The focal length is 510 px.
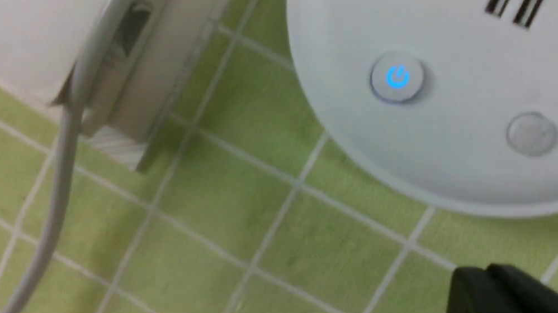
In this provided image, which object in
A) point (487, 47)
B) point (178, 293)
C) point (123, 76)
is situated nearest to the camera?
point (487, 47)

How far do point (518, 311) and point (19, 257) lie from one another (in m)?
0.203

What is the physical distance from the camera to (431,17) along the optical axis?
149 millimetres

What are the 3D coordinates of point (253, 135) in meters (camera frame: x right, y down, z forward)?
(-0.010, -0.008, 0.194)

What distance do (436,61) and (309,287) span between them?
98 millimetres

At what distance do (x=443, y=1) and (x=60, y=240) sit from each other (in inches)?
6.83

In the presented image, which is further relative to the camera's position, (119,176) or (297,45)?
(119,176)

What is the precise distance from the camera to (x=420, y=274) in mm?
187

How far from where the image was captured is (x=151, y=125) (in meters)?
0.198

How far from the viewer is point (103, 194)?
8.23 inches

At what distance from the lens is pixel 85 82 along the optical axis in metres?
0.166

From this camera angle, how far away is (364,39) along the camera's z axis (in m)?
0.154

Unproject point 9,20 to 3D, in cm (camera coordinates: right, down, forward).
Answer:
(-8.5, -4.3, 16.6)

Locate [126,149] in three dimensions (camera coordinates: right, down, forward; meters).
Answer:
(-0.060, -0.003, 0.202)

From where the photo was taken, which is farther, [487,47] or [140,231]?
[140,231]

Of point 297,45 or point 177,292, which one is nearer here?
point 297,45

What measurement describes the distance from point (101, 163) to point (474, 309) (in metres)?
0.164

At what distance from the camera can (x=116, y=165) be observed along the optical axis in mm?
207

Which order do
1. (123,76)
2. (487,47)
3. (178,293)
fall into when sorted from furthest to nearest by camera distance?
(178,293)
(123,76)
(487,47)

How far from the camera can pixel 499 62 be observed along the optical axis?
5.76 inches

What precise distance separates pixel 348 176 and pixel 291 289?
0.050m

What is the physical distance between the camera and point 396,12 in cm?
15.1
